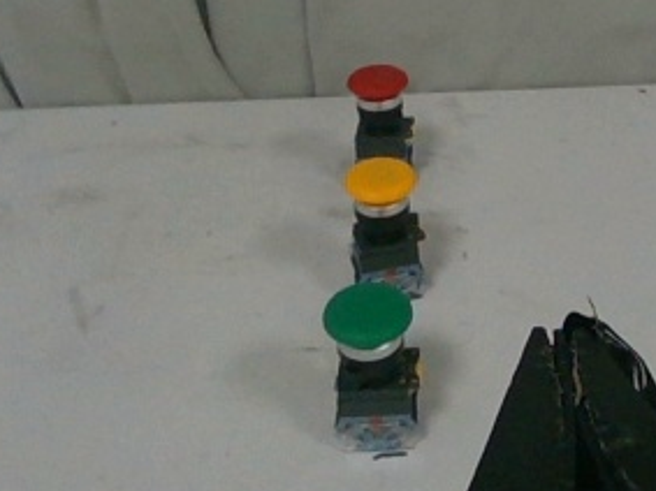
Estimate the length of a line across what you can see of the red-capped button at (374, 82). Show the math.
True size ≈ 3.6 cm
Endpoints: (348, 82), (406, 82)
Size in pixels = 406 - 348 = 58 px
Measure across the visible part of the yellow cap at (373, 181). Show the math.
True size ≈ 3.6 cm
Endpoints: (346, 181), (416, 181)
Size in pixels = 416 - 346 = 70 px
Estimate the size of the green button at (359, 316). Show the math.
True size ≈ 3.7 cm
Endpoints: (323, 316), (411, 316)
Size in pixels = 411 - 323 = 88 px
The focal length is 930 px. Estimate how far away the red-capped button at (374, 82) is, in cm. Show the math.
Distance = focal length × true size / size in pixels = 930 × 3.6 / 58 = 57.7 cm
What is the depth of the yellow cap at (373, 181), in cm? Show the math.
Distance = focal length × true size / size in pixels = 930 × 3.6 / 70 = 47.8 cm
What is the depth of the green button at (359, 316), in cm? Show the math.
Distance = focal length × true size / size in pixels = 930 × 3.7 / 88 = 39.1 cm
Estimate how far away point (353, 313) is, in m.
0.39
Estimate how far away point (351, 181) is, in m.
0.48
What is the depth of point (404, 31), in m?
0.67
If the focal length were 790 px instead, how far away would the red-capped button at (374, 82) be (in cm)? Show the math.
Distance = focal length × true size / size in pixels = 790 × 3.6 / 58 = 49.0 cm
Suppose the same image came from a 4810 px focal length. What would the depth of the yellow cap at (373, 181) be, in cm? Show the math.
Distance = focal length × true size / size in pixels = 4810 × 3.6 / 70 = 247.4 cm
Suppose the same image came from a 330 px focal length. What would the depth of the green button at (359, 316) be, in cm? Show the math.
Distance = focal length × true size / size in pixels = 330 × 3.7 / 88 = 13.9 cm
